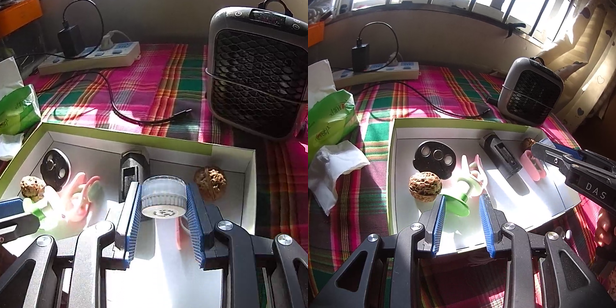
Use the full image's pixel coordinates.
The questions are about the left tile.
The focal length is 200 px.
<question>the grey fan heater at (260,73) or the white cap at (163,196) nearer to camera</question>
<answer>the white cap</answer>
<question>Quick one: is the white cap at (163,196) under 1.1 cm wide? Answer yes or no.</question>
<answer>no</answer>
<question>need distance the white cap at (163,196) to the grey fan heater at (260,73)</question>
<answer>137 mm</answer>
